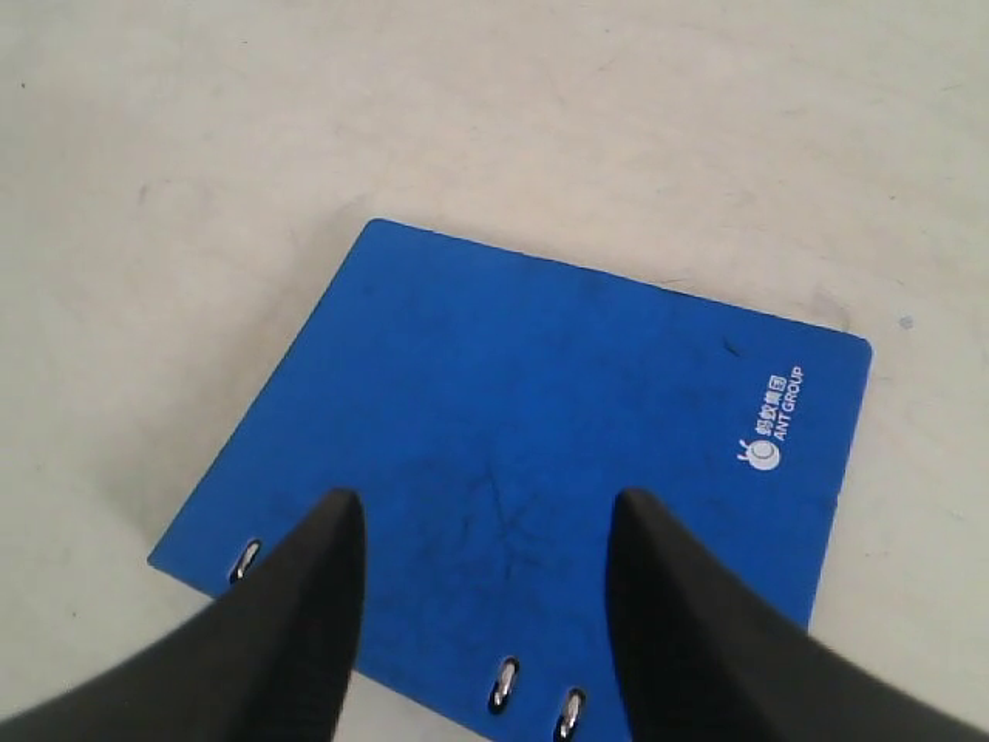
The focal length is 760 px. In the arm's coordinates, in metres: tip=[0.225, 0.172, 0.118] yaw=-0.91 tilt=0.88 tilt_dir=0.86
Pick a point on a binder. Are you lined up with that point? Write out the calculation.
Binder: at (482, 387)
Where the gripper would land if lowered straight down: (568, 637)
Error right in the image ≈ -0.027 m
Error up in the image ≈ 0.081 m
Image right, in the arm's axes = (cos(yaw), sin(yaw)) = (cos(-0.91), sin(-0.91)) = (0.614, -0.790)
Image up, in the arm's axes = (-sin(yaw), cos(yaw)) = (0.790, 0.614)
Move = error right × image right + error up × image up = -0.027 × (0.614, -0.790) + 0.081 × (0.790, 0.614) = (0.047, 0.071) m
Target = tip + move = (0.225, 0.172) + (0.047, 0.071) = (0.272, 0.243) m
Distance to move = √(0.047² + 0.071²) = 0.085 m
Lined up (within 0.02 m)? 0.085 ≥ 0.02, so no
